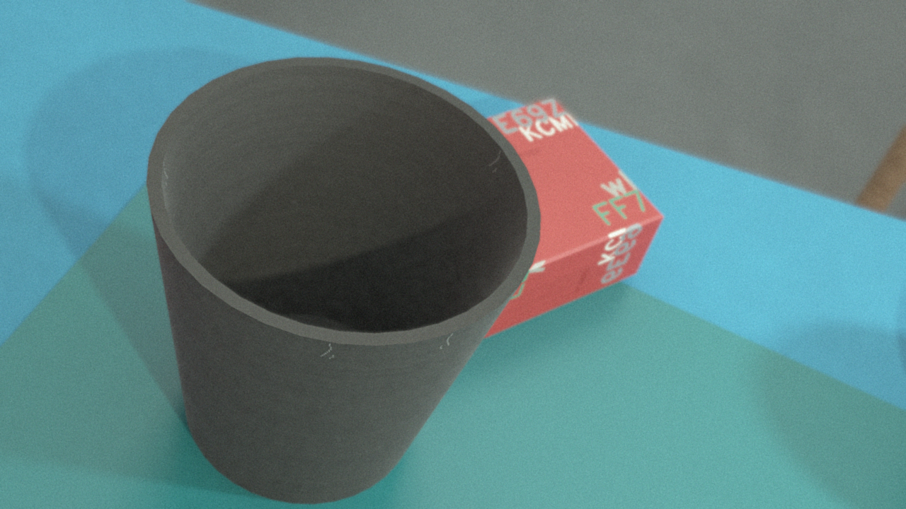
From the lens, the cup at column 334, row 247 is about 33 cm away.
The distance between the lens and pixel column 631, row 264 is 38 cm.
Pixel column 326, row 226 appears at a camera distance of 32 cm.
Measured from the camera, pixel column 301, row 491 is 30 cm away.
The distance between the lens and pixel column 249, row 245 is 32 cm.
